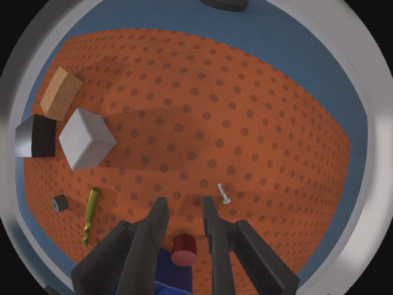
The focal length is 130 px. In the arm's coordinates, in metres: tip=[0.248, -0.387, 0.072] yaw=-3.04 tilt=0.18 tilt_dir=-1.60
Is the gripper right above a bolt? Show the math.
Bolt: pixel (223, 195)
Where the gripper would land: (185, 204)
Gap right in the picture ≈ 0.036 m
Gap up in the picture ≈ 0.008 m
Picture right, in the arm's axes = (cos(yaw), sin(yaw)) = (cos(-3.04), sin(-3.04)) = (-0.995, -0.101)
Picture up, in the arm's axes = (-sin(yaw), cos(yaw)) = (0.101, -0.995)
Move = gap right × picture right + gap up × picture up = 0.036 × (-0.995, -0.101) + 0.008 × (0.101, -0.995) = (-0.035, -0.012) m
New position = tip + move = (0.248, -0.387) + (-0.035, -0.012) = (0.213, -0.399) m
Length of the move = √((-0.035)² + (-0.012)²) = 0.037 m
Lined up (within 0.02 m)? 0.037 ≥ 0.02, so no
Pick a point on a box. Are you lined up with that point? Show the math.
Box: pixel (63, 96)
Where the gripper would land: (185, 204)
Gap right in the picture ≈ -0.153 m
Gap up in the picture ≈ 0.125 m
Picture right, in the arm's axes = (cos(yaw), sin(yaw)) = (cos(-3.04), sin(-3.04)) = (-0.995, -0.101)
Picture up, in the arm's axes = (-sin(yaw), cos(yaw)) = (0.101, -0.995)
Move = gap right × picture right + gap up × picture up = -0.153 × (-0.995, -0.101) + 0.125 × (0.101, -0.995) = (0.165, -0.109) m
New position = tip + move = (0.248, -0.387) + (0.165, -0.109) = (0.413, -0.496) m
Length of the move = √(0.165² + (-0.109)²) = 0.198 m
Lined up (within 0.02 m)? 0.198 ≥ 0.02, so no
